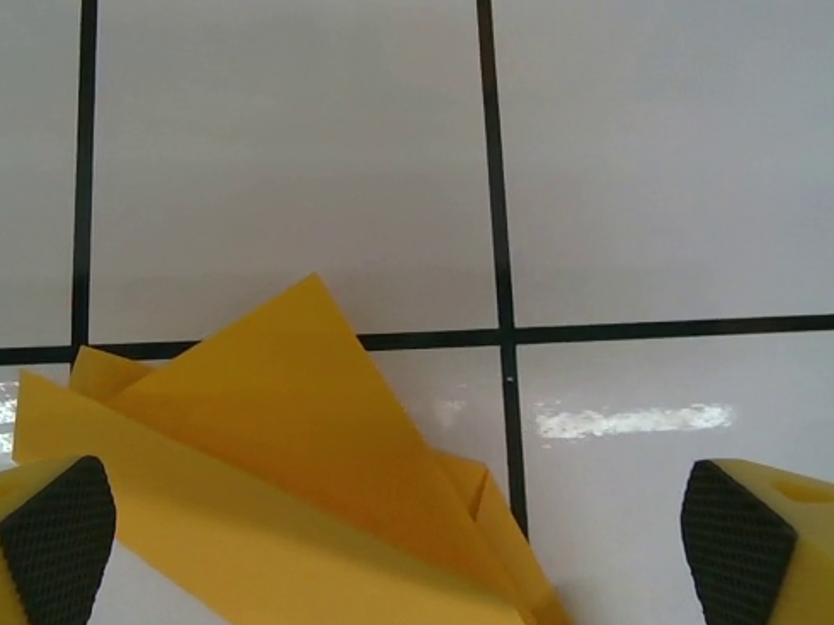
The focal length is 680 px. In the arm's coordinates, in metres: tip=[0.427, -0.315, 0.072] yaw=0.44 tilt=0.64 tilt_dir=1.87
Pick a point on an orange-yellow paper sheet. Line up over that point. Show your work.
Orange-yellow paper sheet: at (279, 486)
Where the gripper would land: (370, 442)
Error right in the image ≈ -0.019 m
Error up in the image ≈ -0.009 m
Image right, in the arm's axes = (cos(yaw), sin(yaw)) = (cos(0.44), sin(0.44)) = (0.905, 0.426)
Image up, in the arm's axes = (-sin(yaw), cos(yaw)) = (-0.426, 0.905)
Move = error right * image right + error up * image up = -0.019 * (0.905, 0.426) + (-0.009) * (-0.426, 0.905) = (-0.013, -0.016) m
Goal = tip + move = (0.427, -0.315) + (-0.013, -0.016) = (0.414, -0.331) m
Length of the move = sqrt((-0.013)^2 + (-0.016)^2) = 0.021 m
Lined up to begin with (within 0.02 m)? 0.021 >= 0.02, so no
